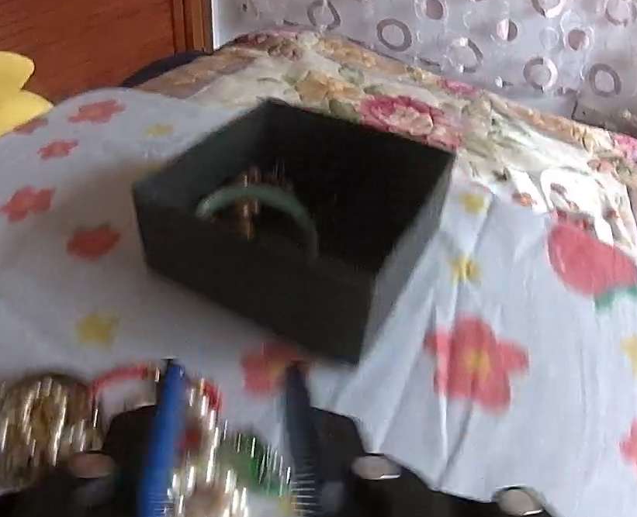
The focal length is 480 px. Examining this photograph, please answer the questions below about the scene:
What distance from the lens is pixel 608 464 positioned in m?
0.181

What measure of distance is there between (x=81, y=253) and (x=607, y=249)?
0.355 metres

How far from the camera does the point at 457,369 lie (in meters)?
0.220

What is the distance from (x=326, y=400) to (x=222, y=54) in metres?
1.212

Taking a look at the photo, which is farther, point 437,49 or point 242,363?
point 437,49

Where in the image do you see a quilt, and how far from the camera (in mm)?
(468, 115), 1114 mm

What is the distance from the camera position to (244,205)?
26.0 cm

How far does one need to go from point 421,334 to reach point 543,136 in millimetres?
1042

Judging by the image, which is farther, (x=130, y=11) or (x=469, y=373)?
(x=130, y=11)

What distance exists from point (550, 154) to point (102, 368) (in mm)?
1070

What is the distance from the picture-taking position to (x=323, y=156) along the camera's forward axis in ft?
0.965

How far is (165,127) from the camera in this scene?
0.382 m

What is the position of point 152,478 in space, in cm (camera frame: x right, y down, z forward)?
(-3.2, 4.5, 8.5)

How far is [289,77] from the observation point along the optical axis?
111.8 cm

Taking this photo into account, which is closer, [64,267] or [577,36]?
[64,267]

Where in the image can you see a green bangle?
(257, 204)

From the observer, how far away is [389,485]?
0.073 metres

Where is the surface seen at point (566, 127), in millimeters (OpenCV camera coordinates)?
(673, -338, 1118)

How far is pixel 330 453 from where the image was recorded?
82mm
